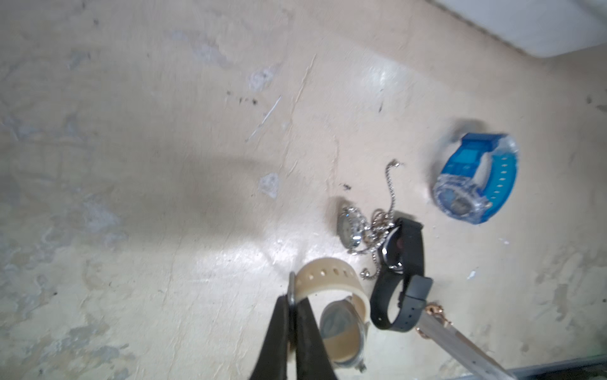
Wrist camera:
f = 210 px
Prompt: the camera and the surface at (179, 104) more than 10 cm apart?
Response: Yes

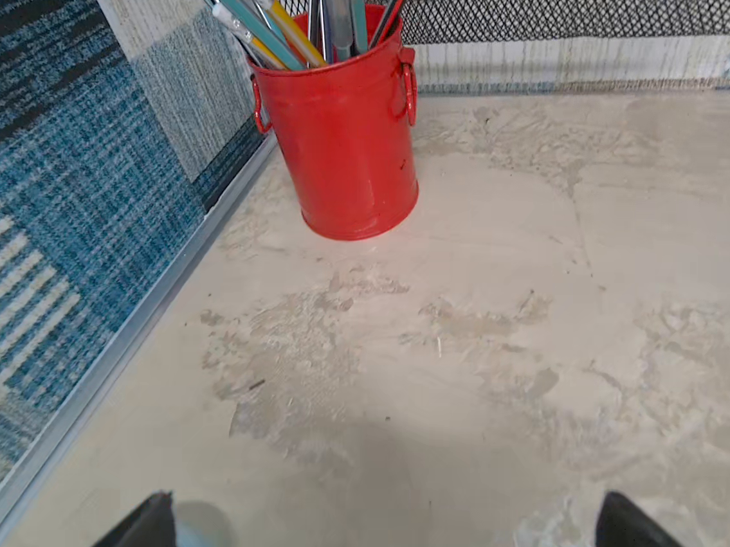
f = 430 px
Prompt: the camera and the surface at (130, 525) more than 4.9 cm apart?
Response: Yes

